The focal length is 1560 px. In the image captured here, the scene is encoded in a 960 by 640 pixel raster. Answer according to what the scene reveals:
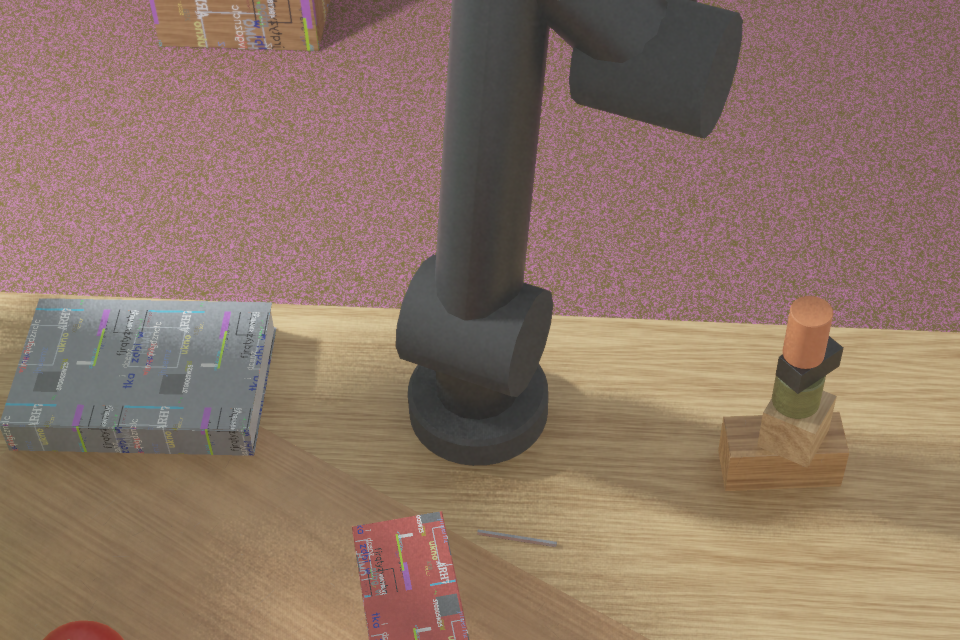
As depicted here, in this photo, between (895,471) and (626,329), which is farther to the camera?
(626,329)

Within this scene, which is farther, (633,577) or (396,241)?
(396,241)

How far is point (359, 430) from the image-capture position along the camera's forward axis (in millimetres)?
1354

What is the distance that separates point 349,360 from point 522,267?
24.6 cm

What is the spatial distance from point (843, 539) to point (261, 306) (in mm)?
546

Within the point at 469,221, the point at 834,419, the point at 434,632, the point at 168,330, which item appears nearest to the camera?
the point at 434,632

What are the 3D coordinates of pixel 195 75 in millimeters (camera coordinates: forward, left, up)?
(2872, 524, 451)

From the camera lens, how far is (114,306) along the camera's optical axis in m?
1.410

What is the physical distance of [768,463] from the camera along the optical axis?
127.4 centimetres

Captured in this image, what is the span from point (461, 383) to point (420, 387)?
0.068 m

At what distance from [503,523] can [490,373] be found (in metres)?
0.135

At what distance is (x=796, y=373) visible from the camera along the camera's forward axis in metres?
1.191

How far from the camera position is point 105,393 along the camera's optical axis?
4.405ft

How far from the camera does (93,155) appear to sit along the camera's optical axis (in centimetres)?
273.2

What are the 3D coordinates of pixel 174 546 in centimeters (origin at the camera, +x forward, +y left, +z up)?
(127.8, 25.1, -18.6)

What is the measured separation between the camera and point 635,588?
124.1 centimetres

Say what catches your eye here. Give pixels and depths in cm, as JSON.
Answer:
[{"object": "book", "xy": [141, 377], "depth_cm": 135.4}, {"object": "block", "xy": [796, 432], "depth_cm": 123.4}]

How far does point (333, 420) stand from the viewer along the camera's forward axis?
1.362m
